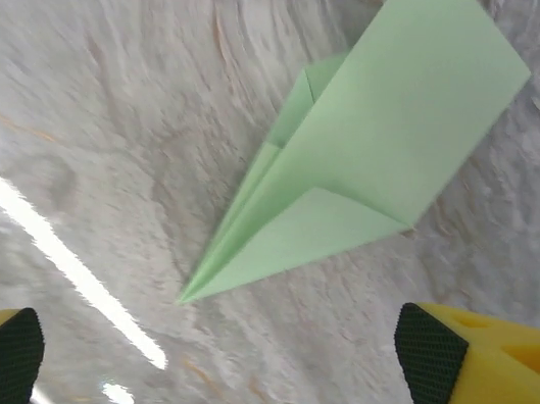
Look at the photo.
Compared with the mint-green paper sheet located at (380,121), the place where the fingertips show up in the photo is lower.
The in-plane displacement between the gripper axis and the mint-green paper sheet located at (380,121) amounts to 0.076 meters right and 0.015 meters up.
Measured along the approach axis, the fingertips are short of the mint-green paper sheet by 0.108 meters.
